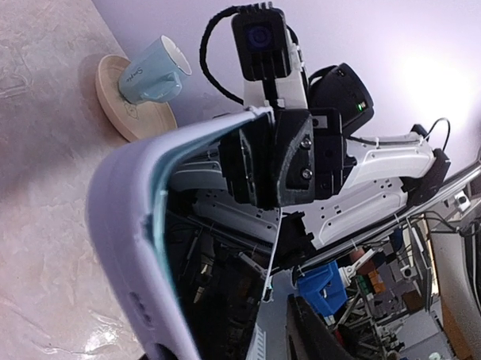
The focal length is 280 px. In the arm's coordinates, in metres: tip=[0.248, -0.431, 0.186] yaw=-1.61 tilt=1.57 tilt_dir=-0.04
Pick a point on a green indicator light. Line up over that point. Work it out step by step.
Green indicator light: at (359, 105)
Going straight down, the gripper lands at: (41, 358)
Gap right in the image ≈ 0.040 m
Gap up in the image ≈ 0.199 m
Image right, in the arm's axes = (cos(yaw), sin(yaw)) = (cos(-1.61), sin(-1.61)) = (-0.039, -0.999)
Image up, in the arm's axes = (-sin(yaw), cos(yaw)) = (0.999, -0.039)
Move = gap right × image right + gap up × image up = 0.040 × (-0.039, -0.999) + 0.199 × (0.999, -0.039) = (0.197, -0.048) m
Target = tip + move = (0.248, -0.431) + (0.197, -0.048) = (0.445, -0.479) m
Length of the move = √(0.197² + (-0.048)²) = 0.203 m
Lined up before moving (within 0.02 m)? 0.203 ≥ 0.02, so no
